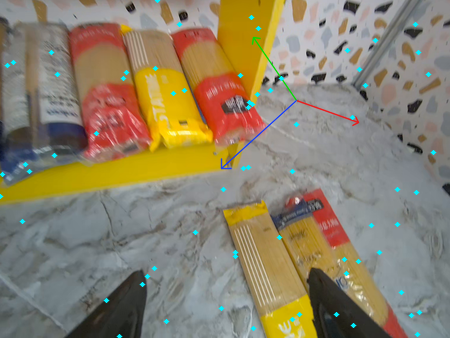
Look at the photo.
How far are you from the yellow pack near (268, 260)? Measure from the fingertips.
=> Roughly 24.7 cm.
